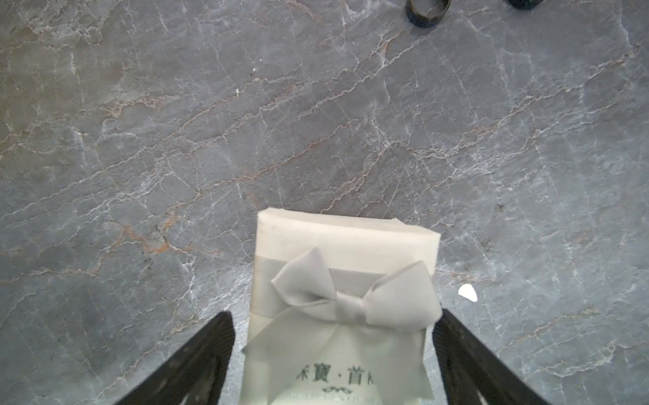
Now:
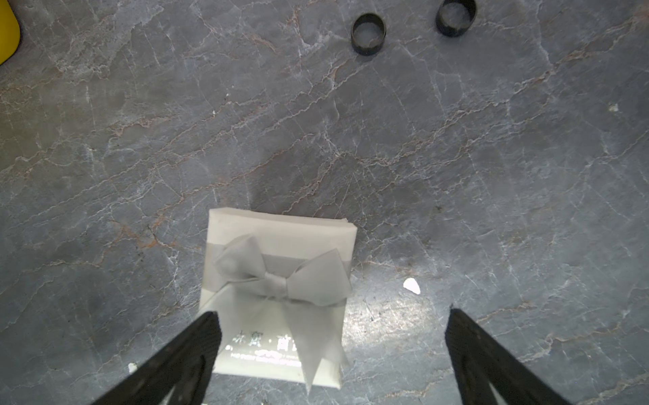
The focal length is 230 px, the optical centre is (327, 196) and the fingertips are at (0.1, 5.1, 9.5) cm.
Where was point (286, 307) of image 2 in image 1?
[360, 333]
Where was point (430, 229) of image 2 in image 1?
[490, 230]
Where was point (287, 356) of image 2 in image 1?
[362, 392]
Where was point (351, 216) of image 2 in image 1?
[401, 216]
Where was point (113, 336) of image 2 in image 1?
[115, 356]
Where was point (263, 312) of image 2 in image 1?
[332, 341]
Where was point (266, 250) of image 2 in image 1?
[334, 263]
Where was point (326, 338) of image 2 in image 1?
[411, 369]
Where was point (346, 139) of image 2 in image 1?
[397, 126]
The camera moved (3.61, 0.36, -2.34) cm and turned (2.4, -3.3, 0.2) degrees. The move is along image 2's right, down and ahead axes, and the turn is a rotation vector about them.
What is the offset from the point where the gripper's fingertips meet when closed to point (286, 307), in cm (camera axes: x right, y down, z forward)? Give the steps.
Match in image 1: (360, 333)
Lens distortion: small
Corrected for the turn = (360, 333) rotated by (-2.4, 3.3, -0.2) degrees = (375, 348)
Shift in x = 375 − 286 = 89 px
Pixels from centre = 375 − 327 = 48 px
Depth = (focal length × move right − pixels from centre × move ahead) ÷ shift = (230 × 3.61 − 48 × (-2.34)) ÷ 89 = (830.3 − (-112.32)) ÷ 89 = 942.62 ÷ 89 = 10.6 cm
Right of the camera ≈ -1.9 cm
Down from the camera ≈ 4.8 cm
Offset = (right, down, depth) − fingertips = (-1.9, 4.8, 10.6) − (0.1, 5.1, 9.5) = (-2.0, -0.3, 1.1) cm
If I closed now, would that point be between the fingertips? maybe
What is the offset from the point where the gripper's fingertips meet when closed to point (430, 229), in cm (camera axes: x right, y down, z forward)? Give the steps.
Match in image 1: (490, 230)
Lens distortion: small
Corrected for the turn = (490, 230) rotated by (-2.4, 3.3, -0.2) degrees = (512, 241)
Shift in x = 512 − 430 = 82 px
Pixels from centre = 512 − 327 = 185 px
Depth = (focal length × move right − pixels from centre × move ahead) ÷ shift = (230 × 3.61 − 185 × (-2.34)) ÷ 82 = (830.3 − (-432.9)) ÷ 82 = 1263.2 ÷ 82 = 15.4 cm
Right of the camera = (x − centre x) × depth ÷ focal length = (430 − 327) × 15.4 ÷ 230 = 6.9 cm
Down from the camera = (y − centre y) × depth ÷ focal length = (229 − 196) × 15.4 ÷ 230 = 2.2 cm
Offset = (right, down, depth) − fingertips = (6.9, 2.2, 15.4) − (0.1, 5.1, 9.5) = (6.8, -2.9, 5.9) cm
If I closed now, would that point be between the fingertips? no
